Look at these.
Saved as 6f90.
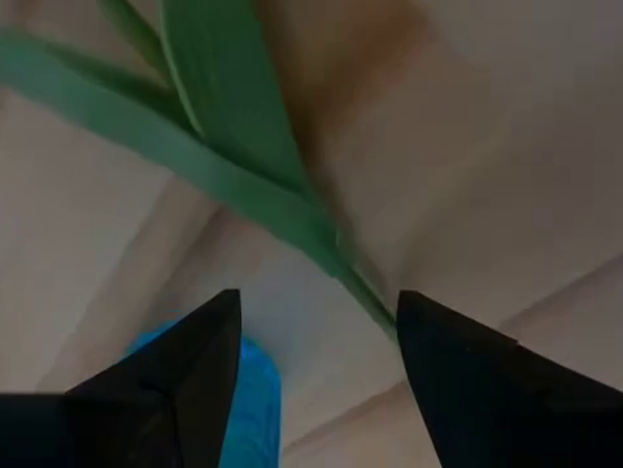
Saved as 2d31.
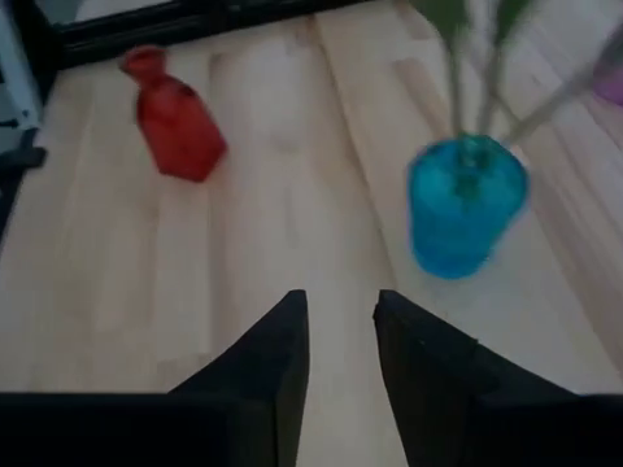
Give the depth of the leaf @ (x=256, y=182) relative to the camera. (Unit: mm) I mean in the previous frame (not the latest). 104 millimeters
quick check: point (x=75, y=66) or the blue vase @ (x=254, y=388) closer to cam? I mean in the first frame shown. Point (x=75, y=66)
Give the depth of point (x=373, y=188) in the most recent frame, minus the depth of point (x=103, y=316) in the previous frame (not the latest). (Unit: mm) 206 millimeters
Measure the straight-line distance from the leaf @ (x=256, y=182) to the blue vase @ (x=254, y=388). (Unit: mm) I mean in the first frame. 64 millimeters
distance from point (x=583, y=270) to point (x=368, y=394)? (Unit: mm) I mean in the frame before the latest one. 79 millimeters
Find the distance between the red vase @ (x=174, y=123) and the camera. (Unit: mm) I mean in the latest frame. 345 millimeters
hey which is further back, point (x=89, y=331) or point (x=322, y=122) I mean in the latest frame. Point (x=322, y=122)
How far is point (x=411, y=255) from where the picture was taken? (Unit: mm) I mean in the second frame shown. 309 millimeters
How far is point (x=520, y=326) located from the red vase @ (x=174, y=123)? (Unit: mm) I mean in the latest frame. 298 millimeters
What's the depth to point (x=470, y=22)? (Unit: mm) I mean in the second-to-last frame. 81 millimeters
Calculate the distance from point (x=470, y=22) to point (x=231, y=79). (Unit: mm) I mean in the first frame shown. 49 millimeters
